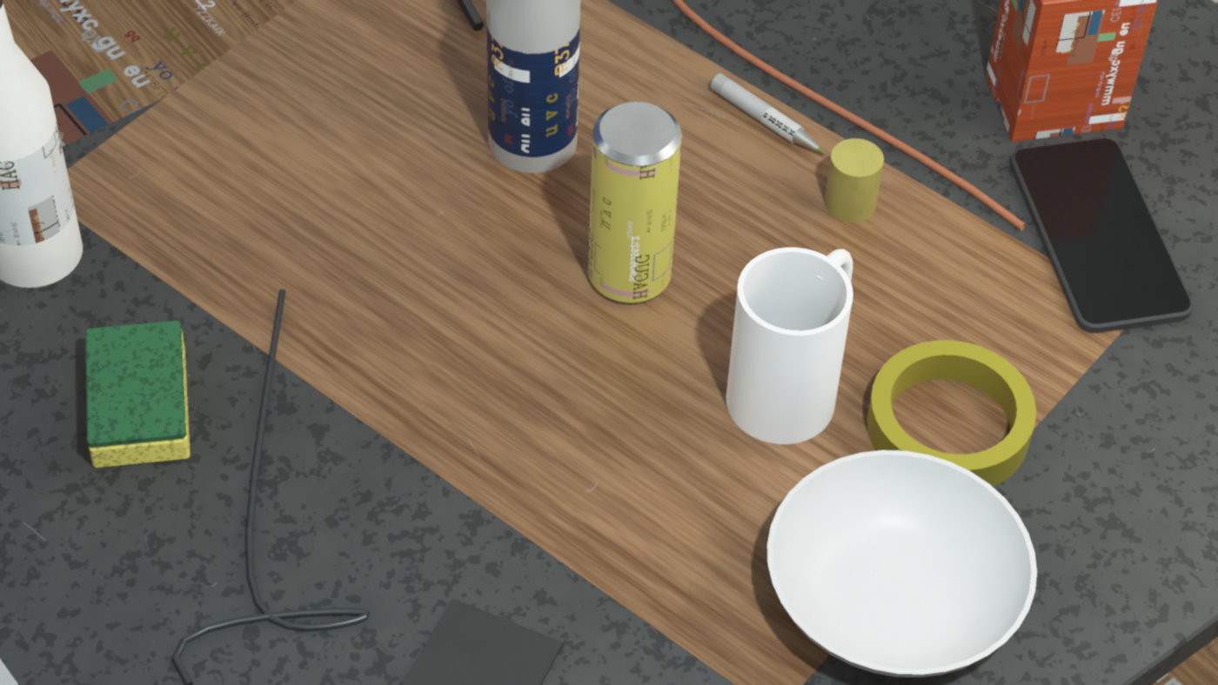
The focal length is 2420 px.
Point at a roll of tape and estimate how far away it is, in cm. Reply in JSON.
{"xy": [963, 369], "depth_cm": 148.5}
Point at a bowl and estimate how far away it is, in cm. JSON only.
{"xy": [901, 563], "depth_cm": 140.2}
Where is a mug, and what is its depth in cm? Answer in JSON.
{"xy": [785, 363], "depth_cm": 140.0}
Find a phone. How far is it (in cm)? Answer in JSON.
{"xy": [1100, 236], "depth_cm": 156.3}
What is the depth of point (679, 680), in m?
1.353
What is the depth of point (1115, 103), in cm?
161.6
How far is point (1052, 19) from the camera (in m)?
1.541
